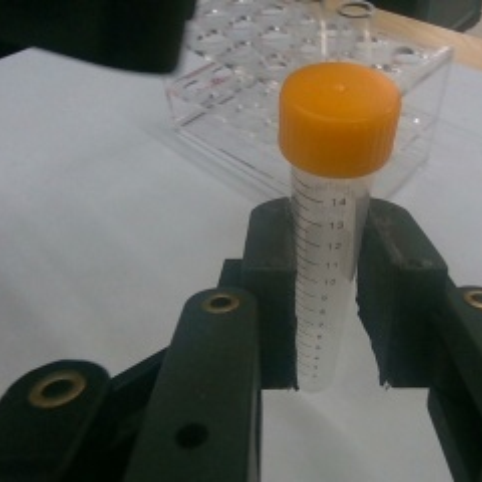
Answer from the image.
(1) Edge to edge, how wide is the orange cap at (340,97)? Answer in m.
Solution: Approximately 0.018 m
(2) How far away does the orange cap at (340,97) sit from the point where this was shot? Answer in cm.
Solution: Approximately 6.7 cm
